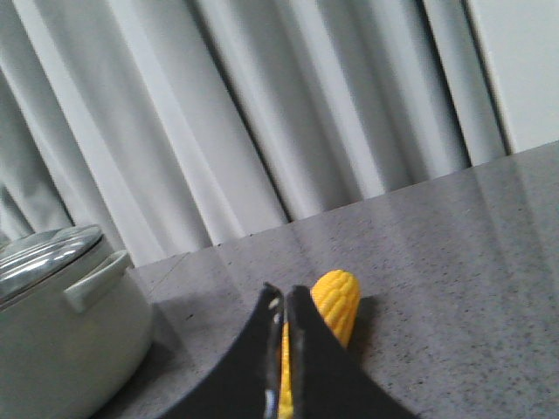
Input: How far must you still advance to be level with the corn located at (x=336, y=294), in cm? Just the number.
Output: 20.3
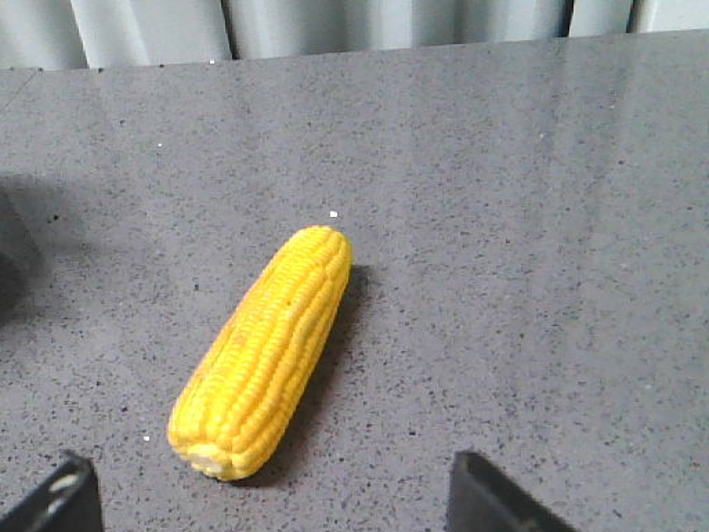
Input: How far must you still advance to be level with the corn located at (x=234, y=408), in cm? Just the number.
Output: 16.0
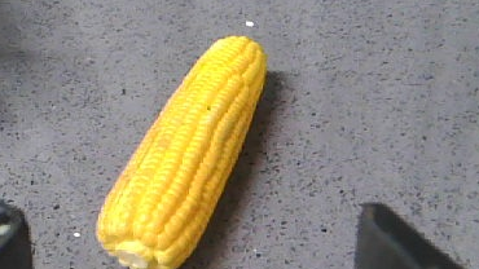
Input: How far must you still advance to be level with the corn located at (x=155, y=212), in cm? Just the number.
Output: 15.5
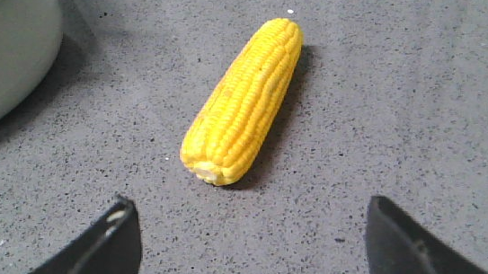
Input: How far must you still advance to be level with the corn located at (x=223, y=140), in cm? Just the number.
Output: 16.2
